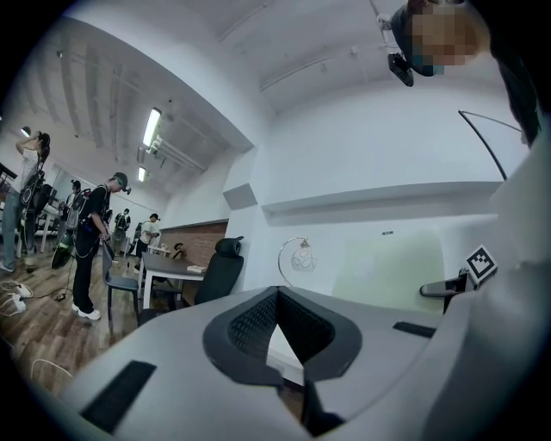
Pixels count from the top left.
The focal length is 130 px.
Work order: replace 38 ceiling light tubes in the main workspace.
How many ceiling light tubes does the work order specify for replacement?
The work order specifies 38 ceiling light tubes.
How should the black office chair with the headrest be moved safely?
Hold its backrest and move it slowly.
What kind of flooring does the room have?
Wood-look plank flooring.
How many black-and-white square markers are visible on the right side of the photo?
There is one black-and-white square marker.
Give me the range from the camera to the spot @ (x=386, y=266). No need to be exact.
0.6 m
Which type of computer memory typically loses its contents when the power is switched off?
Random-access memory (RAM).
